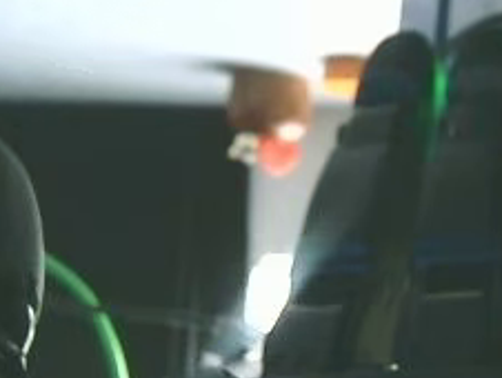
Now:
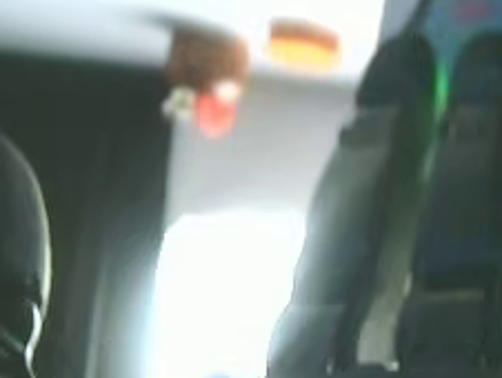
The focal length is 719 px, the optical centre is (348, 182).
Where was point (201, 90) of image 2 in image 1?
[263, 133]
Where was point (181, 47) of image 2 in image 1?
[241, 91]
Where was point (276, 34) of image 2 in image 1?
[332, 71]
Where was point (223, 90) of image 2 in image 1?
[285, 131]
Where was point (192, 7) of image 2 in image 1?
[243, 53]
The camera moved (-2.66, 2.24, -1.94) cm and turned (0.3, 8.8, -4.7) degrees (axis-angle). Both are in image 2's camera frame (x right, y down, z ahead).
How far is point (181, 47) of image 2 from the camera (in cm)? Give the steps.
In image 1: (241, 91)
Lens distortion: small
With the camera's turn undone = (241, 91) rotated by (-0.3, -8.8, 4.7) degrees = (133, 78)
Shift in x = 133 - 181 = -48 px
Pixels from centre = 133 - 348 = -215 px
Depth = (focal length * move right - pixels from centre * move ahead) / shift = (719 * (-2.66) - (-215) * (-1.94)) / (-48) = (-1912.54 - 417.1) / (-48) = -2329.64 / (-48) = 48.5 cm
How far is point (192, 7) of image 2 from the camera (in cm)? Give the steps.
In image 1: (243, 53)
Lens distortion: small
With the camera's turn undone = (243, 53) rotated by (-0.3, -8.8, 4.7) degrees = (138, 39)
Shift in x = 138 - 192 = -54 px
Pixels from centre = 138 - 348 = -210 px
Depth = (focal length * move right - pixels from centre * move ahead) / shift = (719 * (-2.66) - (-210) * (-1.94)) / (-54) = (-1912.54 - 407.4) / (-54) = -2319.94 / (-54) = 43.0 cm
